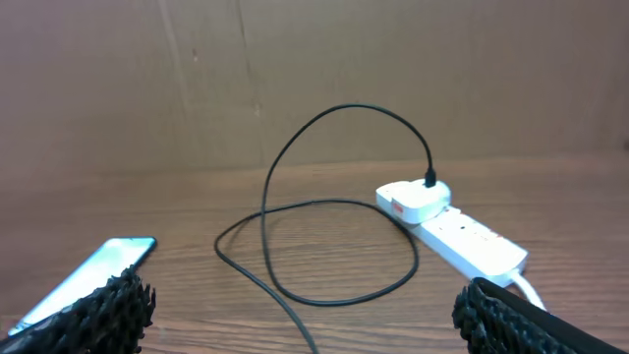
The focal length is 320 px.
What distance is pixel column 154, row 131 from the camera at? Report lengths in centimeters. 65.6 cm
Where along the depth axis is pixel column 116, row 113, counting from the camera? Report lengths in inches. 25.6 in
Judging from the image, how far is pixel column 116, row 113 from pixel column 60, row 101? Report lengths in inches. 4.8 in
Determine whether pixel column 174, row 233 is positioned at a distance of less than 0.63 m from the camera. yes
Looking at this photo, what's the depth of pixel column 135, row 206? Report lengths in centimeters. 55.7 cm
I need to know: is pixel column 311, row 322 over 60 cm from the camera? no
